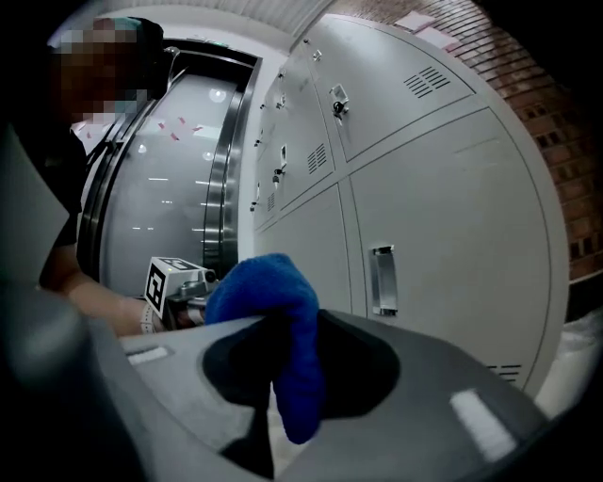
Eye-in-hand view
Does the surface at column 394, row 256 or the cloth @ column 275, row 311 sit farther from the camera?
surface at column 394, row 256
From the camera's point of view, is the surface at column 249, row 192 more than 200 cm away? Answer yes or no.
No.
For the surface at column 255, row 210 and the surface at column 203, row 357, whose distance to the camera is larger?
surface at column 255, row 210
depth from camera for the surface at column 376, row 336
Give it in centimeters. Number only.
5.4
What's the camera's distance to the surface at column 316, row 358, in centimeters? Number only.
8.8
Can you tell if the surface at column 259, row 245 is more than 40 cm away from the camera? Answer yes or no.
Yes.
